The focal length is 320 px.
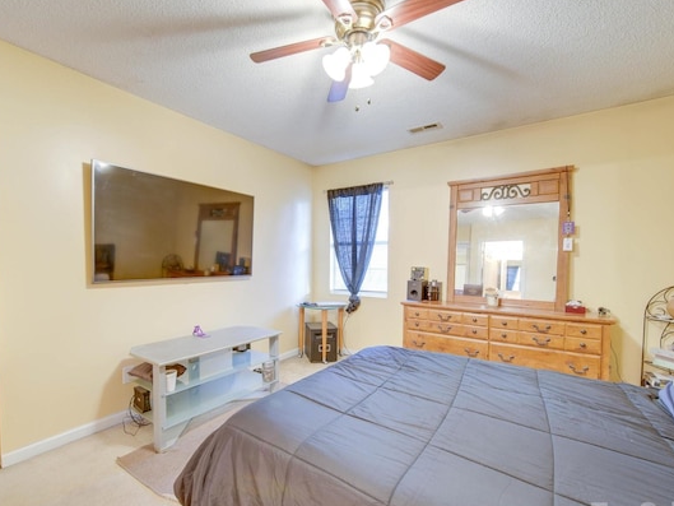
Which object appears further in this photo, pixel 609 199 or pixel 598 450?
pixel 609 199

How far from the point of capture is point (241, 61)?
84.2 inches

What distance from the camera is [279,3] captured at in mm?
1706

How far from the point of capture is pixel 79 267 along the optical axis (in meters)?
2.17

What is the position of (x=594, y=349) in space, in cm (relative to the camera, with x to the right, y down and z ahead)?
(199, 77, 258)

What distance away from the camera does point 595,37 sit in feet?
6.68

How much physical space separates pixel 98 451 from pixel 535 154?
4.37 meters

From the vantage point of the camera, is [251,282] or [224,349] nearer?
[224,349]

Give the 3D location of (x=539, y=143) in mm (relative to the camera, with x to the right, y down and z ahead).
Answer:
(1889, -1012, 3201)

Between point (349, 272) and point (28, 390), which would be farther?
point (349, 272)

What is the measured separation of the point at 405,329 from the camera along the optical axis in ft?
11.0

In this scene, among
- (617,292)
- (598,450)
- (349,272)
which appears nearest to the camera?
(598,450)

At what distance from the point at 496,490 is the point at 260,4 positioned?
2.29 m

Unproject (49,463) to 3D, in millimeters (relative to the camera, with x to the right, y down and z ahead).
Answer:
(-1867, 1364, 1819)

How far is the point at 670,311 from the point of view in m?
2.52

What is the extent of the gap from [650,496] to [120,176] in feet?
10.4

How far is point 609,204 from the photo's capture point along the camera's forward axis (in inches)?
115

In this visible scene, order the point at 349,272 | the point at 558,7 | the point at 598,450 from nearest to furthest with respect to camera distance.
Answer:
the point at 598,450 → the point at 558,7 → the point at 349,272

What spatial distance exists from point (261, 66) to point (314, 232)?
2549mm

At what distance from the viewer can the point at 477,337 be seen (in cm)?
299

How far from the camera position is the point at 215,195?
3091 millimetres

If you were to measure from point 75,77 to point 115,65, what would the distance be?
1.10 feet

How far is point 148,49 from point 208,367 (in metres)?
2.33
